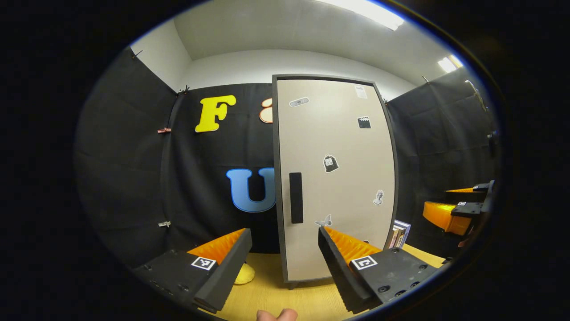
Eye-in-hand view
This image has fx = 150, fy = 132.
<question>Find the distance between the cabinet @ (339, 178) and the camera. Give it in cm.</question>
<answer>35.2 cm</answer>
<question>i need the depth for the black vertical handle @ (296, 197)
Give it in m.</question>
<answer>0.341 m</answer>
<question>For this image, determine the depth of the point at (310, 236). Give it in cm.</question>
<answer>34.2 cm</answer>
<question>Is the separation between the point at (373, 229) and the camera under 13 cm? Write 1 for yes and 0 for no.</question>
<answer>0</answer>
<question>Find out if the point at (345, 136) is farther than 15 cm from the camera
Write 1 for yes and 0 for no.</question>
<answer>1</answer>
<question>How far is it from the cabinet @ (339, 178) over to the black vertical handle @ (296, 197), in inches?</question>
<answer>4.9 in</answer>
